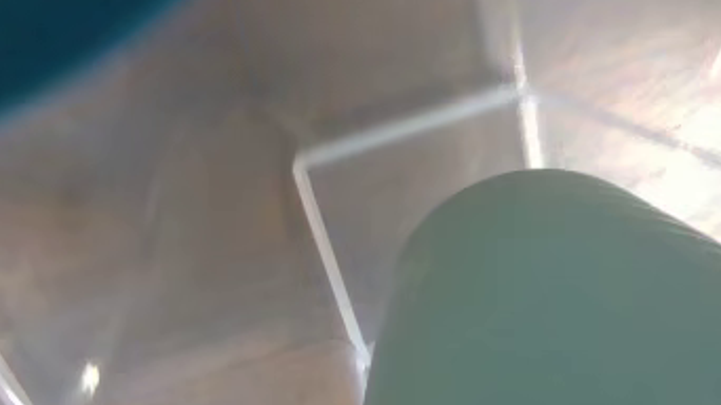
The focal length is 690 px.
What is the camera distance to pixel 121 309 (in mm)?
203

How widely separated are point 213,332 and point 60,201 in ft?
0.20

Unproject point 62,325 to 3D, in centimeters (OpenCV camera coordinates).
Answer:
(-8.8, 3.6, 20.2)

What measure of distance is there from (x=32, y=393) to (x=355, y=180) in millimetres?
119

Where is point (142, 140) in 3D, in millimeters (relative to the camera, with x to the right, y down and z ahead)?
(-58, -16, 183)

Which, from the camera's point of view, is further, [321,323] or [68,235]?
[321,323]

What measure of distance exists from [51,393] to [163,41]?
11.6cm

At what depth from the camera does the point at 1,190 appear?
182mm

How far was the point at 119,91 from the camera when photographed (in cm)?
17.7

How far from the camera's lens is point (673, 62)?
202mm

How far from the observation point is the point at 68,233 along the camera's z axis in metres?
0.19

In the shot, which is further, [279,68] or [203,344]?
[203,344]

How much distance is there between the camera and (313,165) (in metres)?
0.19

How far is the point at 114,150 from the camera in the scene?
0.599ft

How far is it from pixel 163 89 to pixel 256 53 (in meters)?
0.03

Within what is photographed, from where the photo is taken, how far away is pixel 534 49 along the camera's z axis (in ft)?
0.63

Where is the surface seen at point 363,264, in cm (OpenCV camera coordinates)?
(0.1, 1.9, 21.1)

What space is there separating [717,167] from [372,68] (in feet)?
0.39

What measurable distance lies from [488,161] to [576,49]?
4.0 centimetres

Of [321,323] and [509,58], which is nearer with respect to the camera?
[509,58]

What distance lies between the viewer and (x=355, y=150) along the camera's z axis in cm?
19.5
